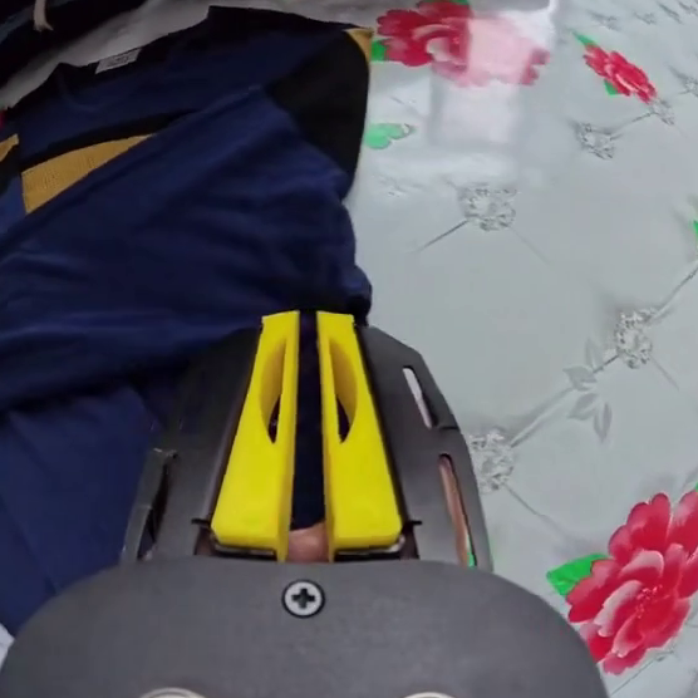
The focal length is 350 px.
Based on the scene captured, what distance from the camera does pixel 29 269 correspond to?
7.02 inches

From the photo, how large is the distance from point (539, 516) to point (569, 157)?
20.2 cm

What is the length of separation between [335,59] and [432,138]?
0.278ft

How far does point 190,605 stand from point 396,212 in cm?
18.2

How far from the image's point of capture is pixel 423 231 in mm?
175

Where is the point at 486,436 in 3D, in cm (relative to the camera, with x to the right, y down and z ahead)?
(6.5, 4.1, 15.8)

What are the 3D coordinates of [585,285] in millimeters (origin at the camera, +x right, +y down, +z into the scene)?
(128, -31, 166)

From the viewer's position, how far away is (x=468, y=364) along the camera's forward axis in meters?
0.164

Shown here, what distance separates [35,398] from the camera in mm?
161

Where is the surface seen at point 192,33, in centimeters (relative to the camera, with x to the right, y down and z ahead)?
(-13.0, -28.8, 21.6)

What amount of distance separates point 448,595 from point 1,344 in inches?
10.36

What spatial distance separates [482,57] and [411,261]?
0.182m

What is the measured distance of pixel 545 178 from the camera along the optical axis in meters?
0.177

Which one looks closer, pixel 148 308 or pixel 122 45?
pixel 148 308

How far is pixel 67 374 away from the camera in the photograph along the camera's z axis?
0.522 feet

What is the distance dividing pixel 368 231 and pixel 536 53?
21.9 cm

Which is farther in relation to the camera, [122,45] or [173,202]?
[122,45]

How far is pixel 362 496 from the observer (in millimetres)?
67

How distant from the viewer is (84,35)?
9.82 inches

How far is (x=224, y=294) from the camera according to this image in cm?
16.8
